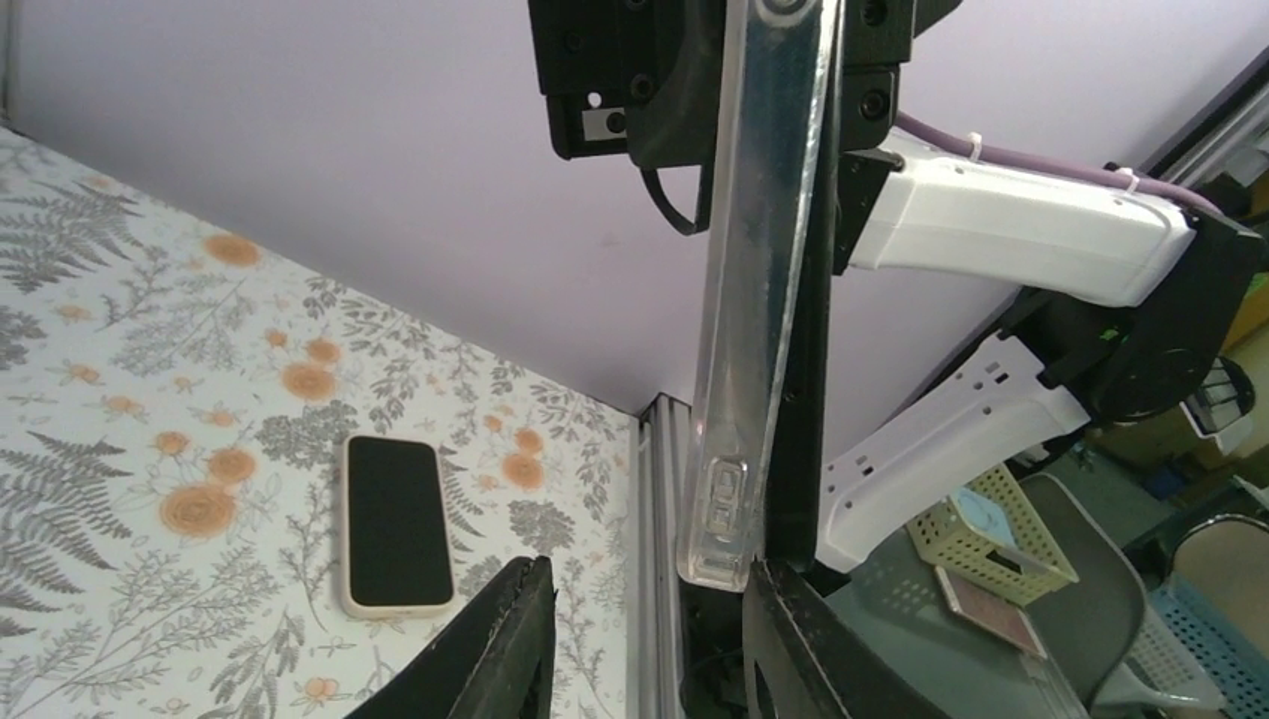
- Planning a pinch grasp: is the phone narrower than the 10 centimeters finger gap?
= yes
- What's the distance to the phone from the camera position, in cm?
= 45.7
